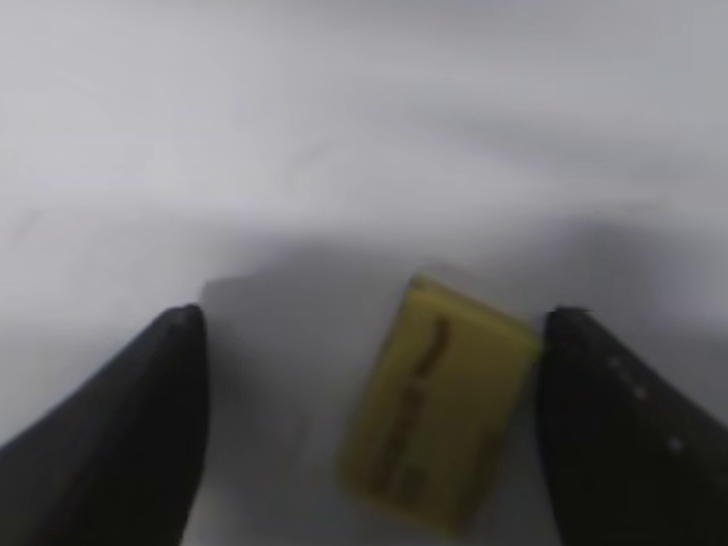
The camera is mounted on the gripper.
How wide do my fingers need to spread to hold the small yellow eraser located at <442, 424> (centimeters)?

2.1 cm

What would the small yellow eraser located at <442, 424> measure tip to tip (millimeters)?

33 mm

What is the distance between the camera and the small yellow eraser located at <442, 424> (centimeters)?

11.4 cm

